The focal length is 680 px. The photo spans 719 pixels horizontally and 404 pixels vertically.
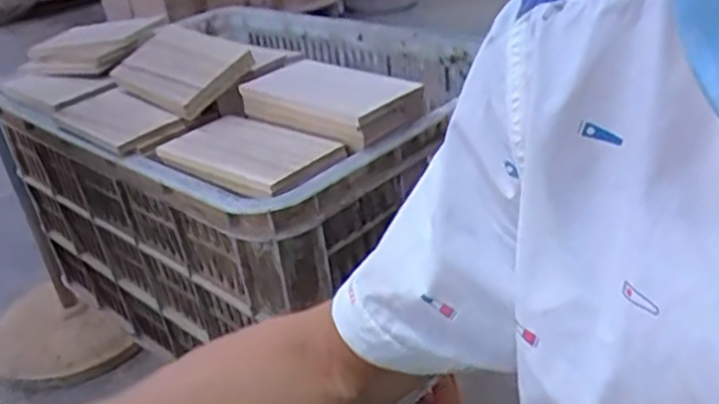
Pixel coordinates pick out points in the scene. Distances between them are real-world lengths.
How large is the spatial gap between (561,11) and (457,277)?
11.8 centimetres

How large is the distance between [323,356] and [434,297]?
86mm

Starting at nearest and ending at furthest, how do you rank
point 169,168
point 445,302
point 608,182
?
1. point 608,182
2. point 445,302
3. point 169,168

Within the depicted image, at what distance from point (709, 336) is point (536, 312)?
0.232 feet

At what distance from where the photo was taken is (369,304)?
33.4 centimetres

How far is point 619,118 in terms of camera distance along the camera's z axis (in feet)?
0.796

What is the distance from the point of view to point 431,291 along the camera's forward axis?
305 millimetres

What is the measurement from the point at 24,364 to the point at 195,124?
112.0cm

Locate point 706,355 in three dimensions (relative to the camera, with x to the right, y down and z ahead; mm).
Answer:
(109, 48, 213)

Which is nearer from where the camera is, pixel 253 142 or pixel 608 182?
pixel 608 182

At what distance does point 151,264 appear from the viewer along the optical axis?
71.7cm

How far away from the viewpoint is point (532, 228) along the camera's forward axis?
263 millimetres

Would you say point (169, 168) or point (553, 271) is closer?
point (553, 271)

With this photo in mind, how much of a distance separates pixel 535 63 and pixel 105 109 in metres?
0.552

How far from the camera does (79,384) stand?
4.964 ft

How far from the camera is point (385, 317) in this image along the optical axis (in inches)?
12.92

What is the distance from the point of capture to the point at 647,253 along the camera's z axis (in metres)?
0.228

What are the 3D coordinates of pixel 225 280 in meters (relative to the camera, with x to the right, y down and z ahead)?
(-0.123, 0.072, 0.622)

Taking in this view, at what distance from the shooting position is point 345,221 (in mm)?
573

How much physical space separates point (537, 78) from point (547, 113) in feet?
0.054

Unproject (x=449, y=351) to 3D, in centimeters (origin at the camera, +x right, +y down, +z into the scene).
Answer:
(4.2, 7.0, 31.7)

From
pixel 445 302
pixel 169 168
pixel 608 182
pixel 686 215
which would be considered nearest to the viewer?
pixel 686 215

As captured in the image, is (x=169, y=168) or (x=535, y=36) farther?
(x=169, y=168)
